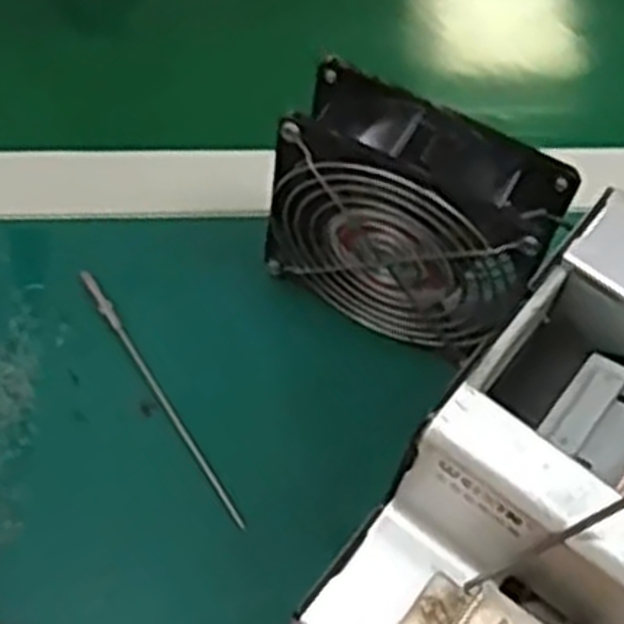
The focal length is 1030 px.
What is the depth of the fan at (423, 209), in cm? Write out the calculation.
Edge pixels: (276, 130), (543, 259)
Physical size ≈ 13.2 cm
Size in the image = √((543 - 276)² + (259 - 130)²) = 297 px
Distance = focal length · physical size / size in the image = 1030 · 13.2 / 297 = 45.8 cm
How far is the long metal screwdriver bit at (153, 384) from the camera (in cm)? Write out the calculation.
Edge pixels: (81, 270), (246, 526)
Physical size ≈ 14.1 cm
Size in the image = √((246 - 81)² + (526 - 270)²) = 305 px
Distance = focal length · physical size / size in the image = 1030 · 14.1 / 305 = 47.6 cm
